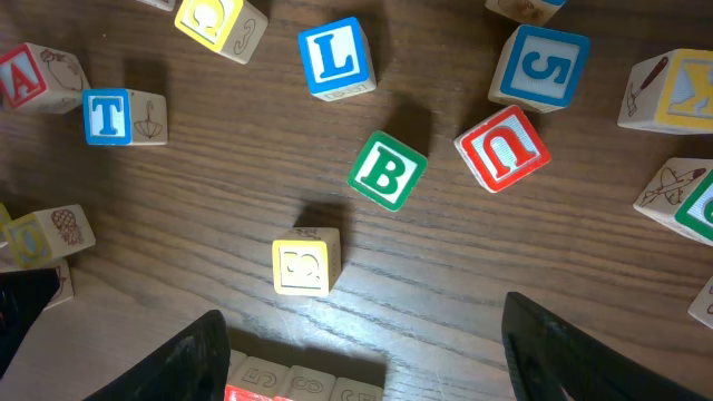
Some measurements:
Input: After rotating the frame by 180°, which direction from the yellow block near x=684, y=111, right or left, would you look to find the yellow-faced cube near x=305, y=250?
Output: right
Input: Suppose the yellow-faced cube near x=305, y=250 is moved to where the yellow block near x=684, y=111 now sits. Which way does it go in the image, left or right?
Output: right
